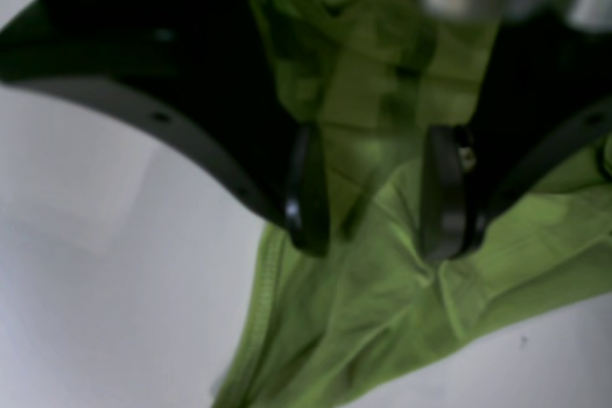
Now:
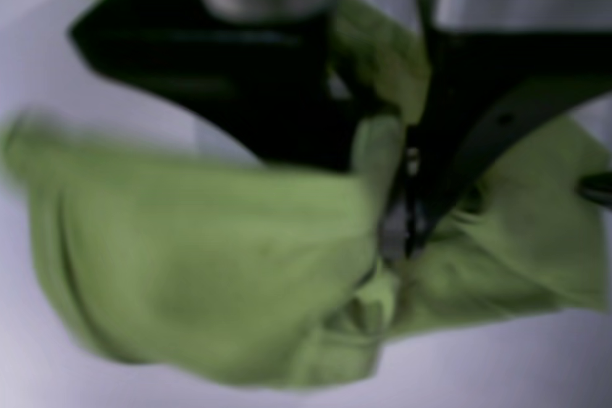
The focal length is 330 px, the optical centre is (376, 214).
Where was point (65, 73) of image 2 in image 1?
[173, 205]
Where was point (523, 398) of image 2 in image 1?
out of view
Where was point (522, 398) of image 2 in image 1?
out of view
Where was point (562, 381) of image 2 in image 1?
out of view
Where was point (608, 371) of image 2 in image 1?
out of view
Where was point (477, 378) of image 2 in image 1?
out of view
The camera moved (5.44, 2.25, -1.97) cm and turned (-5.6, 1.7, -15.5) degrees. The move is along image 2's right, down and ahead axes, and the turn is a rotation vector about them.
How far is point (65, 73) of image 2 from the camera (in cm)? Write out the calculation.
Match in image 1: (173, 205)
Lens distortion: small
Without the rotation = (173, 205) rotated by (5.6, -1.7, 15.5) degrees = (171, 115)
Parallax in x = 171 - 65 = 106 px
Pixels from centre = 171 - 376 = -205 px
Depth = (focal length · move right - pixels from centre · move ahead) / parallax = (330 · 5.44 - (-205) · (-1.97)) / 106 = (1795.2 - 403.85) / 106 = 1391.35 / 106 = 13.1 cm
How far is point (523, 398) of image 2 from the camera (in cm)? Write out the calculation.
Match in image 1: out of view, so can't triangulate
Depth by eye ≈ 30.2 cm
